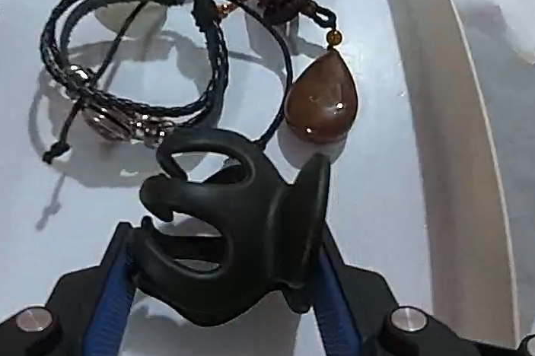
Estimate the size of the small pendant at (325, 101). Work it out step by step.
Real span: about 2.4 cm
Edges: (300, 76), (350, 126)
Apparent span = sqrt((350 - 300)^2 + (126 - 76)^2) = 71 px
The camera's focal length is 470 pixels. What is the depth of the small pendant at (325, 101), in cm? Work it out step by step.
Depth = focal length * real span / apparent span = 470 * 2.4 / 71 = 15.9 cm
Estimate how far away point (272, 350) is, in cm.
12.3
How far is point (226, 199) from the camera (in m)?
0.111
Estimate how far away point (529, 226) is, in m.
0.138
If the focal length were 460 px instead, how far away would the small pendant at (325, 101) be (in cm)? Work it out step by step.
Depth = focal length * real span / apparent span = 460 * 2.4 / 71 = 15.5 cm
